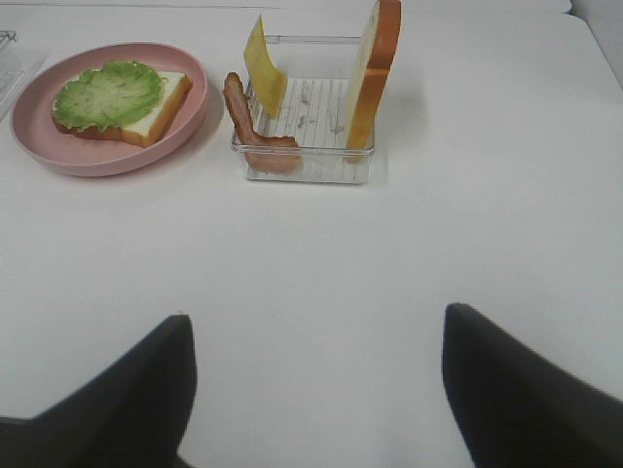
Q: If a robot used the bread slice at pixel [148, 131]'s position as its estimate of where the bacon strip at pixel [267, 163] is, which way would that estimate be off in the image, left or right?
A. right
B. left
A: B
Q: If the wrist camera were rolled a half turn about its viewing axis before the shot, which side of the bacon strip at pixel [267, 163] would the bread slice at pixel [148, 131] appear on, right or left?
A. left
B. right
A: B
